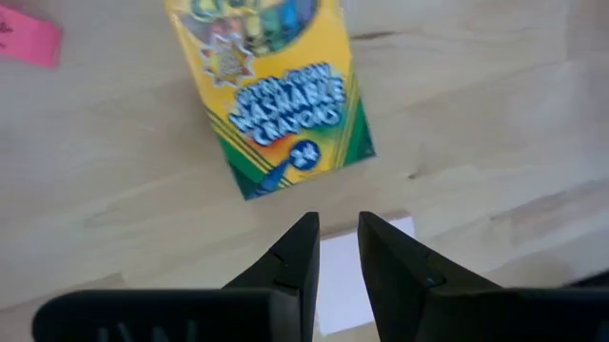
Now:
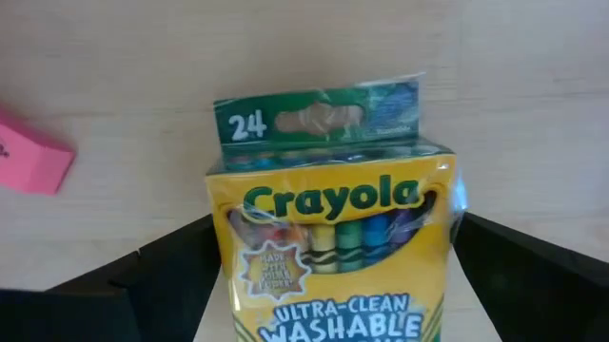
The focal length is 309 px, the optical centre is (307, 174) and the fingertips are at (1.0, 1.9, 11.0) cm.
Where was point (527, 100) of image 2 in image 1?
out of view
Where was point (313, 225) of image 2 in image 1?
[243, 17]
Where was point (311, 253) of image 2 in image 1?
[247, 39]
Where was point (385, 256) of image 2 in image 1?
[300, 32]
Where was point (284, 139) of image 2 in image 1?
out of view
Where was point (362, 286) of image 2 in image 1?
[292, 61]
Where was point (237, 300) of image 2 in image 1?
[205, 92]
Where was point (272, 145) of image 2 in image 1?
out of view
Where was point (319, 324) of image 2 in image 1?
[270, 101]
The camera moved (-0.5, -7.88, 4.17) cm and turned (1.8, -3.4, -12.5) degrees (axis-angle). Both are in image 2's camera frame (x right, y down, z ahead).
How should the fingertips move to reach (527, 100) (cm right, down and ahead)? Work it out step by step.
Same point in image 1: out of view, so can't triangulate
Depth by eye ~ 11.0 cm
Right of the camera = (x - centre x) * depth / focal length = (527 - 307) * 11.0 / 309 = 7.8 cm
Down from the camera = (y - centre y) * depth / focal length = (100 - 174) * 11.0 / 309 = -2.6 cm
Offset = (right, down, depth) - fingertips = (7.8, -2.6, 11.0) - (1.0, 1.9, 11.0) = (6.8, -4.5, 0.0) cm
Is that point where the fingertips would close? no
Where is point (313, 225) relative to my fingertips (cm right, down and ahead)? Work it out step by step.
Same point in image 1: (243, 17)
Lens distortion: small
With the camera's turn undone = (243, 17) rotated by (-1.8, 3.4, 12.5) degrees = (296, 22)
Disparity in y = 22 - 225 = -203 px
Pixels from centre = 22 - 174 = -152 px
Depth = (focal length * move down - pixels from centre * move ahead) / disparity = (309 * (-7.88) - (-152) * 4.17) / (-203) = (-2434.92 - (-633.84)) / (-203) = -1801.08 / (-203) = 8.9 cm
Right of the camera = (x - centre x) * depth / focal length = (313 - 307) * 8.9 / 309 = 0.2 cm
Down from the camera = (y - centre y) * depth / focal length = (225 - 174) * 8.9 / 309 = 1.5 cm
Offset = (right, down, depth) - fingertips = (0.2, 1.5, 8.9) - (1.0, 1.9, 11.0) = (-0.8, -0.4, -2.1) cm
Is that point where the fingertips would close? maybe
